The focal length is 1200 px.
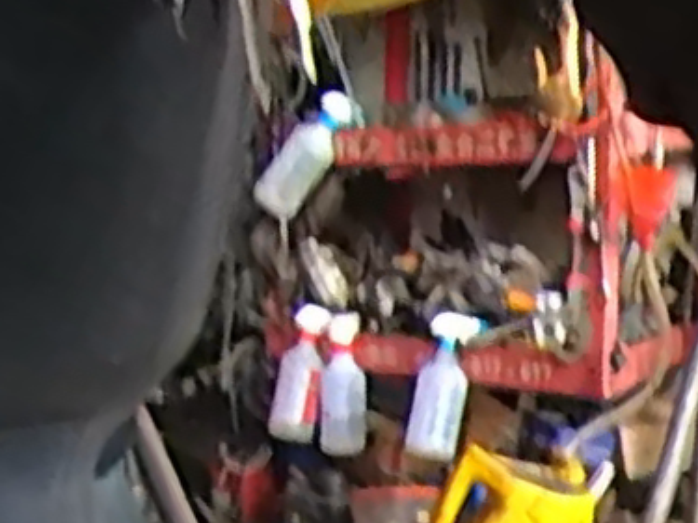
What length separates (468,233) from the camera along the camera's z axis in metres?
2.40

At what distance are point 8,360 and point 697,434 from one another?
1.51 meters

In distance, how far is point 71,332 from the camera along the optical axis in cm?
46.7

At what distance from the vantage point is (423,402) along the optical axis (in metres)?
1.89

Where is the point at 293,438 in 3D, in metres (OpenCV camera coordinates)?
(-0.099, 0.314, 2.122)

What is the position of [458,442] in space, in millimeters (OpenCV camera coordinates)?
(177, 291, 1911)

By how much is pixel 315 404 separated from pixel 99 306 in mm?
1651

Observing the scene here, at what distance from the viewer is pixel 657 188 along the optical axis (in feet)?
5.63

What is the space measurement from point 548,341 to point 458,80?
2.344 feet

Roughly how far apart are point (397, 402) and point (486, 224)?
1.305 feet

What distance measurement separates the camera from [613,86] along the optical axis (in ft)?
5.57

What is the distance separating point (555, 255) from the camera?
2.23 m

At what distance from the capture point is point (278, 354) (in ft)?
7.21

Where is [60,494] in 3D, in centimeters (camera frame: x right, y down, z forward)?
(-12.0, 9.7, 50.1)

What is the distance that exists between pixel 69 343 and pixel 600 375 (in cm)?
138.3

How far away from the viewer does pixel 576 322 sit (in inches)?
69.08

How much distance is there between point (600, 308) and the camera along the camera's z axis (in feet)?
5.75

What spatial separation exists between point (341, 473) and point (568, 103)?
79.7 cm
